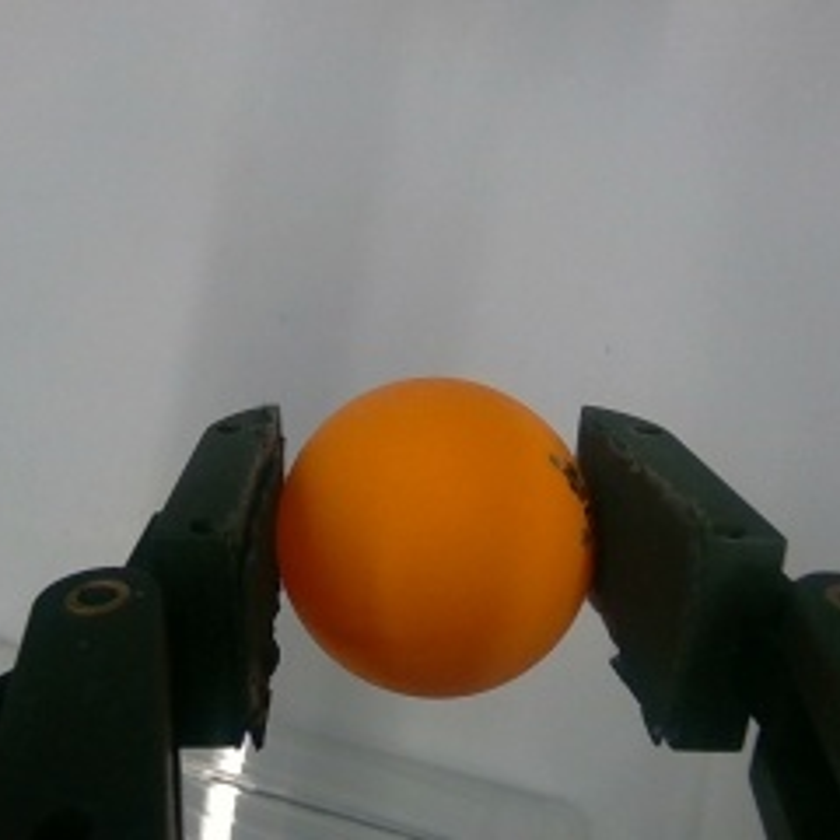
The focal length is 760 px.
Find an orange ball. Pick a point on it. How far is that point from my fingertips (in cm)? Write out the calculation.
Where the fingertips would meet: pixel (428, 470), depth ≈ 11.4 cm
Orange ball: pixel (432, 533), depth ≈ 7.4 cm
Forward = object depth − fingertip depth = 7.4 − 11.4 = -4.0 cm
Right of the fingertips ≈ -0.3 cm
Down from the fingertips ≈ 0.3 cm
Total distance = √(forward² + right² + down²) = √((-4.0)² + (-0.3)² + 0.3²) = 4.0 cm
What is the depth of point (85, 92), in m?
0.353
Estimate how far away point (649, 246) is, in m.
0.279
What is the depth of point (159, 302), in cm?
32.7
